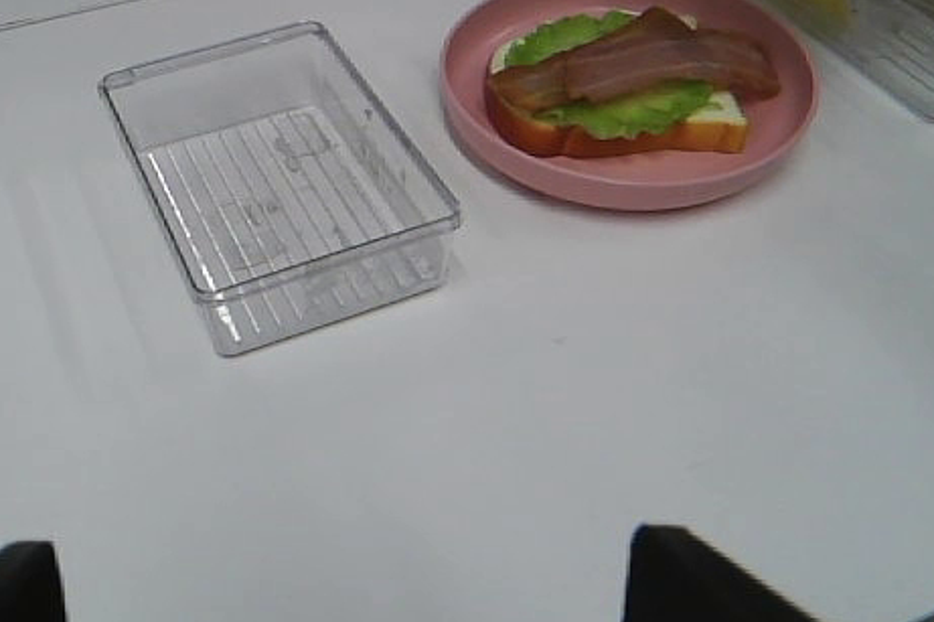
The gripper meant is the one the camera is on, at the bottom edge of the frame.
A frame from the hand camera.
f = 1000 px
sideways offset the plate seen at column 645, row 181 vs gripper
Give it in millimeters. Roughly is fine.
164 right
